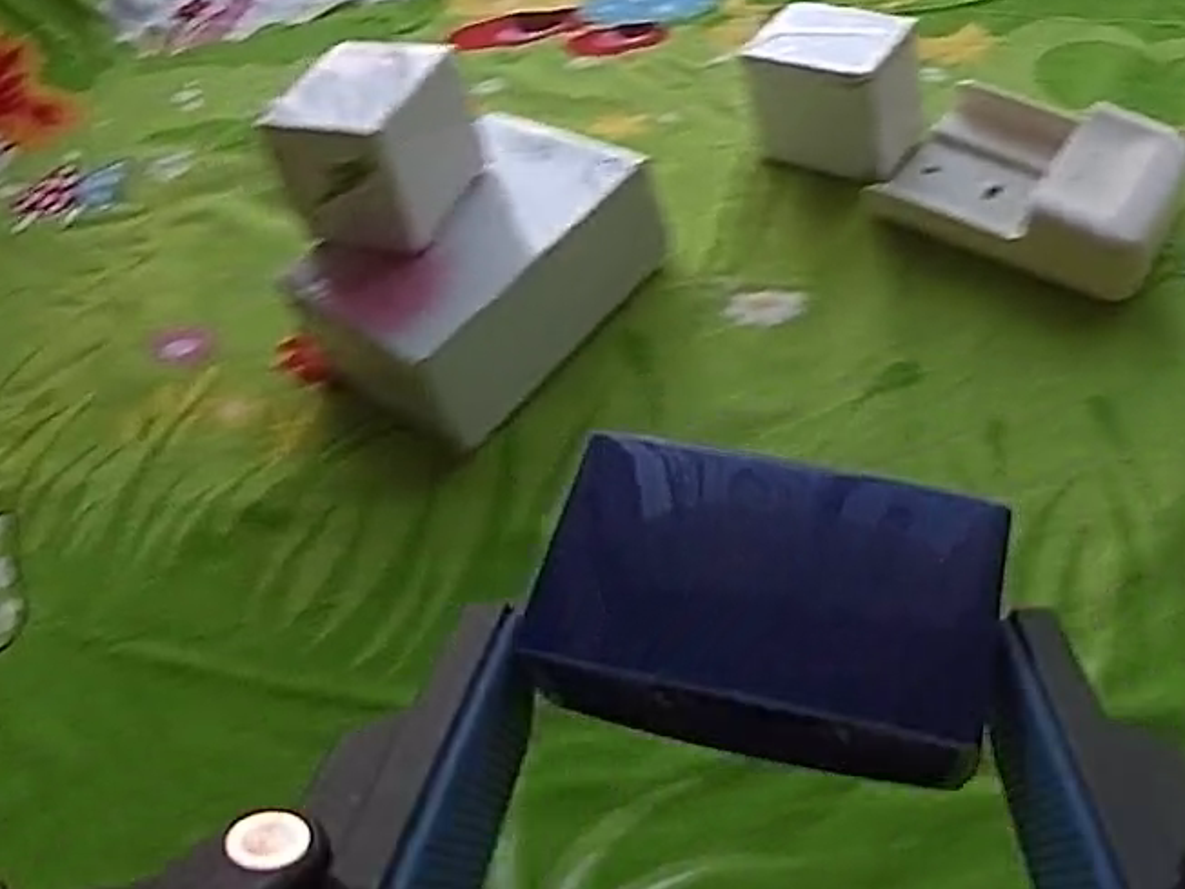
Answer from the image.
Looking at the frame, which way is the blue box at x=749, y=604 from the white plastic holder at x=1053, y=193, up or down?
down
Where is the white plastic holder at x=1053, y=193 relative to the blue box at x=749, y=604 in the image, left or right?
right
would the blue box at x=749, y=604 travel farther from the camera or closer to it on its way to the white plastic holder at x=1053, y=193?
farther
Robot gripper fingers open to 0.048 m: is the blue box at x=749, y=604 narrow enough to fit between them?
yes
